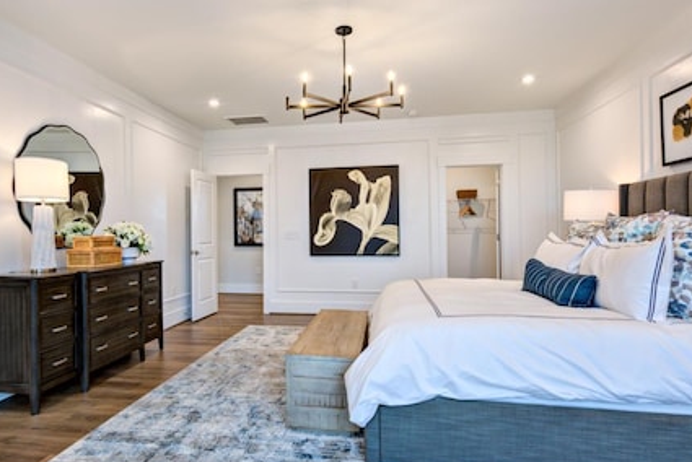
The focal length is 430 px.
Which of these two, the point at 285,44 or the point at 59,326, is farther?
the point at 285,44

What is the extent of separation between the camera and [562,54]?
3.98 meters

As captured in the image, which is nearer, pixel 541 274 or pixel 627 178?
pixel 541 274

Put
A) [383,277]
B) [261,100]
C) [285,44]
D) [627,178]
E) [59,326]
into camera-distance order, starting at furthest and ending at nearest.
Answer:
1. [383,277]
2. [261,100]
3. [627,178]
4. [285,44]
5. [59,326]

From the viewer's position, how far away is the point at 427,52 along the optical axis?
3.77 meters

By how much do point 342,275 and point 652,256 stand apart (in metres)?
4.22

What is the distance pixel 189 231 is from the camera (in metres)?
5.68

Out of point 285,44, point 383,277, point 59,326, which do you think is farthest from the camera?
point 383,277

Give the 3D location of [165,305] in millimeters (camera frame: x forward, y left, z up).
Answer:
(4963, 2155, -877)

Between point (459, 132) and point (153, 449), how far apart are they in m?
5.13

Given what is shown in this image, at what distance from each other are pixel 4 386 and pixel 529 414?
10.1ft

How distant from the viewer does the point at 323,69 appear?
4.01 metres

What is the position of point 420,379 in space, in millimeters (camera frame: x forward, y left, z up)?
(2001, -327, -673)

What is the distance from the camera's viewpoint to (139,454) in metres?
2.11

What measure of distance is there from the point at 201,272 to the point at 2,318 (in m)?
3.05

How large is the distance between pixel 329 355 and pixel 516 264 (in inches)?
166

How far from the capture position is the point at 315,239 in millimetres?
6116

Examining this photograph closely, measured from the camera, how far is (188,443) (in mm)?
2238

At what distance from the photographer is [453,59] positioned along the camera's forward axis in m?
3.94

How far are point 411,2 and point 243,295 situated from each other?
6189 millimetres

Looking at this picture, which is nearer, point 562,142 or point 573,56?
point 573,56

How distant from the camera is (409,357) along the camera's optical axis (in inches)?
79.2

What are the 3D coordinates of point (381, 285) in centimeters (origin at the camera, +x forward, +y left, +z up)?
(602, -46, -75)
